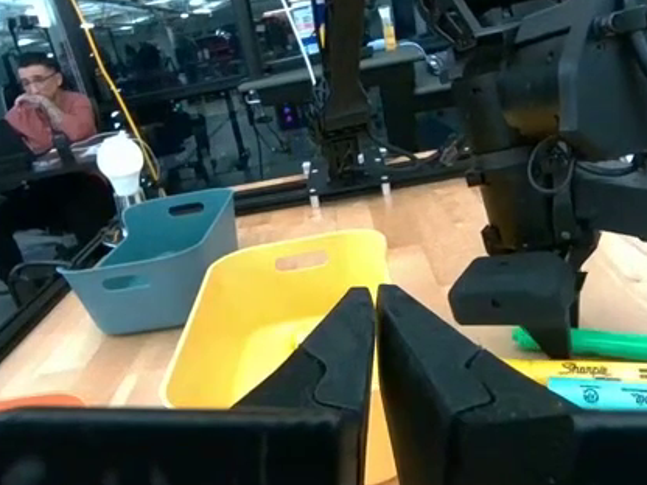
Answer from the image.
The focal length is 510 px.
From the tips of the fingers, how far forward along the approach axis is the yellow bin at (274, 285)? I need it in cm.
Around 29.7 cm to go.
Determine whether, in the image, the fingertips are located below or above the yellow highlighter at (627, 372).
The fingertips appear above the yellow highlighter at (627, 372) in the image.
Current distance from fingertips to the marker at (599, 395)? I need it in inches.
10.2 in from the fingertips.
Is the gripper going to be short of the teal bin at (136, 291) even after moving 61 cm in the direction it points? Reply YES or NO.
NO
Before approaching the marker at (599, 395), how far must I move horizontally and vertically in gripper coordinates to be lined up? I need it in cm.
The in-plane displacement from the gripper axis to the marker at (599, 395) amounts to 15.2 cm right and 14.7 cm down.
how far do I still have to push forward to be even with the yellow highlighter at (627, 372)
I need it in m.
Still 0.164 m.
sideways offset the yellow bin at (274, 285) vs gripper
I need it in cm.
Should be 5.9 cm left.
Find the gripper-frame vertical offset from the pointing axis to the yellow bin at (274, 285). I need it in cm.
Move the gripper 14.7 cm down.
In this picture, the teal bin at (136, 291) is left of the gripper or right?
Left.
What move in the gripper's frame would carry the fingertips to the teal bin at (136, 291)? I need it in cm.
Move 18.9 cm left, 16.3 cm down and 31.4 cm forward.
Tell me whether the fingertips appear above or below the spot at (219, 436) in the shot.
In the shot, the fingertips are above the spot at (219, 436).
